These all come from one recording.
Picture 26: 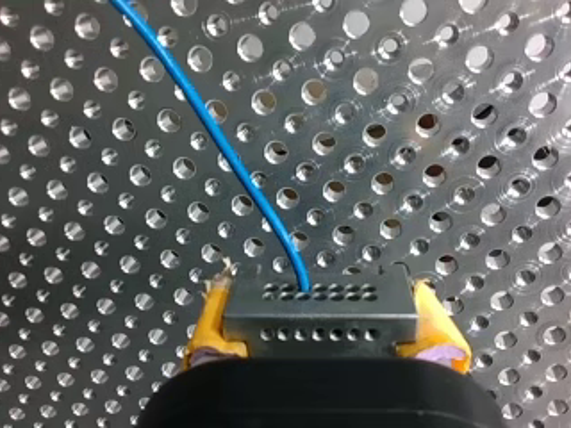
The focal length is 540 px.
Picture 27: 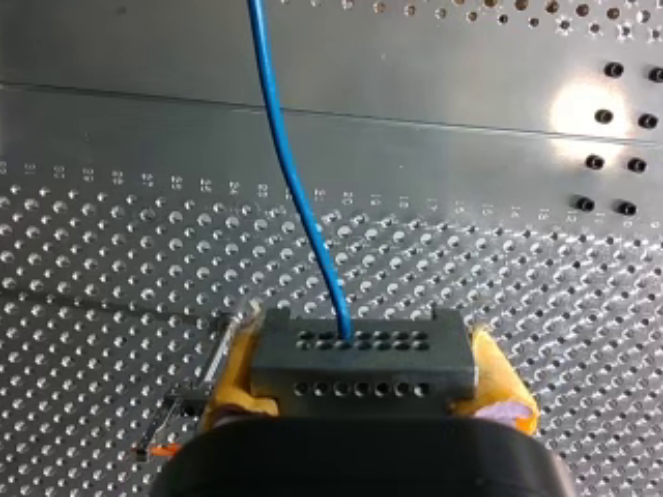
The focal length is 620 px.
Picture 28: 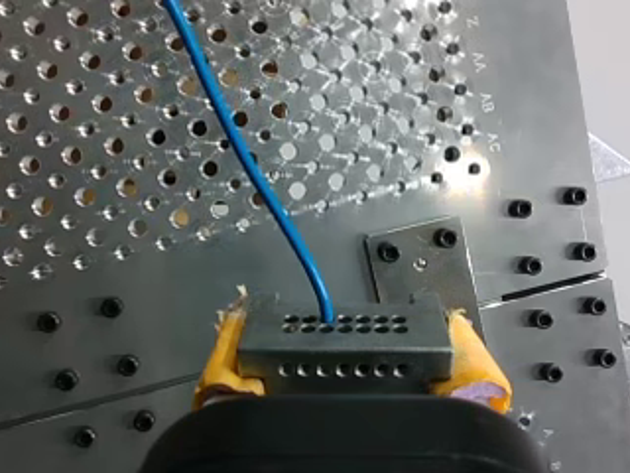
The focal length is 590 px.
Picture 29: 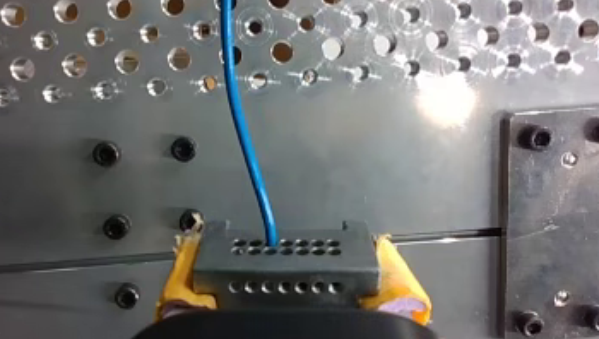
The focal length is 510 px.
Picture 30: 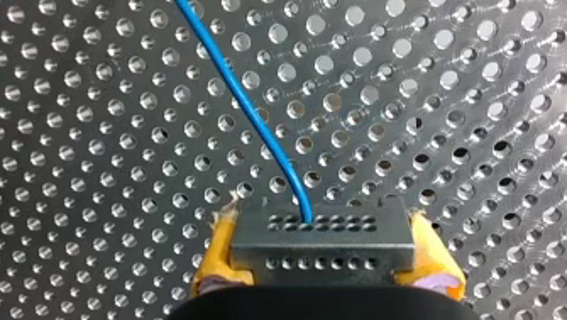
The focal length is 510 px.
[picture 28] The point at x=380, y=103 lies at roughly 29.6 centimetres from the camera.
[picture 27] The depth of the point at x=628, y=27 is 40.3 centimetres.
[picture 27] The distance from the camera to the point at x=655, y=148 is 42.4 centimetres.
